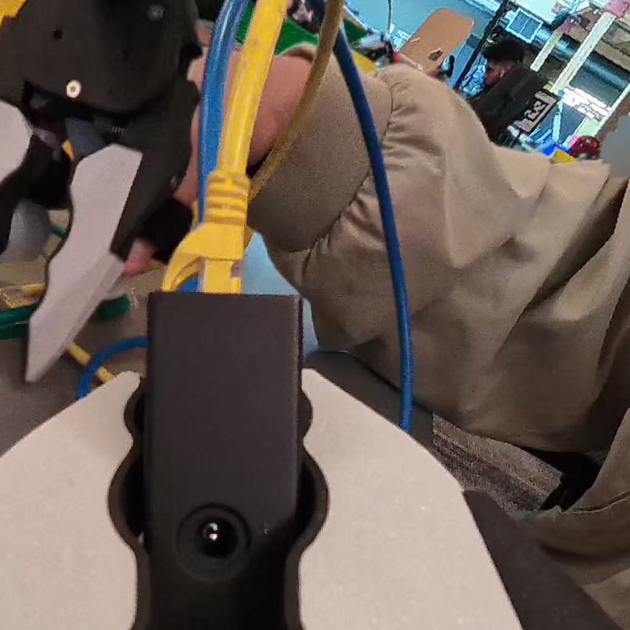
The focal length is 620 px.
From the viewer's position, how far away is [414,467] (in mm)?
99

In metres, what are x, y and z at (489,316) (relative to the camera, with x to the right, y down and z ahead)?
(0.103, 0.005, 0.406)

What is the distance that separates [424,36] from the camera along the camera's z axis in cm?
280.3

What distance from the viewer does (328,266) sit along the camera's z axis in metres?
0.38

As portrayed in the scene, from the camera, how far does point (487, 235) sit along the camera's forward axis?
1.279ft

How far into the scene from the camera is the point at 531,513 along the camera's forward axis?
43.7 centimetres

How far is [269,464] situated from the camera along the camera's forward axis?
9.2cm

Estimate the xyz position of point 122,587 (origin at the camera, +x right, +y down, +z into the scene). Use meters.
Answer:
(-0.024, 0.034, 0.070)

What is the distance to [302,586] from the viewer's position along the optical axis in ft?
0.24

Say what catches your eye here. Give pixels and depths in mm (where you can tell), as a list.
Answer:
- yellow ethernet cord [235, 135]
- blue cord [387, 200]
- black switch [222, 457]: 91 mm

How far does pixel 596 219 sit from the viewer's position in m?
0.42
